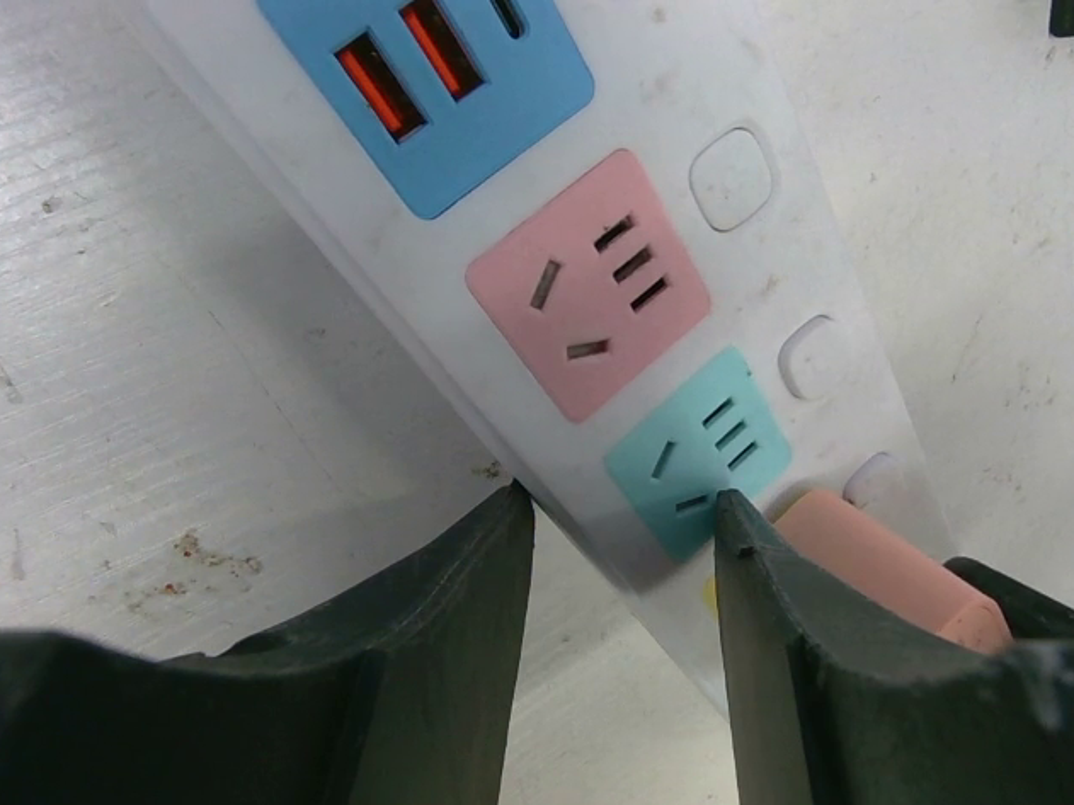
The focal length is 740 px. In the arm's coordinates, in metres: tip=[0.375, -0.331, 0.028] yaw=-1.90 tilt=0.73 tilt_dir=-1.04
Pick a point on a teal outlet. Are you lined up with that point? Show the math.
Teal outlet: at (702, 451)
Going straight down, the gripper lands at: (619, 501)
Offset right in the picture ~ 0.013 m
Offset up in the picture ~ 0.013 m
Picture right, in the arm's axes = (cos(yaw), sin(yaw)) = (cos(-1.90), sin(-1.90)) = (-0.323, -0.946)
Picture up, in the arm's axes = (-sin(yaw), cos(yaw)) = (0.946, -0.323)
Move = offset right * picture right + offset up * picture up = 0.013 * (-0.323, -0.946) + 0.013 * (0.946, -0.323) = (0.008, -0.016) m
Target = tip + move = (0.375, -0.331) + (0.008, -0.016) = (0.383, -0.347) m
Length of the move = sqrt(0.008**2 + (-0.016)**2) = 0.018 m
Lined up (within 0.02 m)? 0.018 < 0.02, so yes
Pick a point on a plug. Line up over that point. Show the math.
Plug: at (870, 562)
Going straight down, the gripper lands at: (619, 501)
Offset right in the picture ~ 0.035 m
Offset up in the picture ~ -0.006 m
Picture right, in the arm's axes = (cos(yaw), sin(yaw)) = (cos(-1.90), sin(-1.90)) = (-0.323, -0.946)
Picture up, in the arm's axes = (-sin(yaw), cos(yaw)) = (0.946, -0.323)
Move = offset right * picture right + offset up * picture up = 0.035 * (-0.323, -0.946) + (-0.006) * (0.946, -0.323) = (-0.017, -0.031) m
Target = tip + move = (0.375, -0.331) + (-0.017, -0.031) = (0.358, -0.362) m
Length of the move = sqrt((-0.017)**2 + (-0.031)**2) = 0.035 m
Already lined up (within 0.02 m)? 0.035 >= 0.02, so no
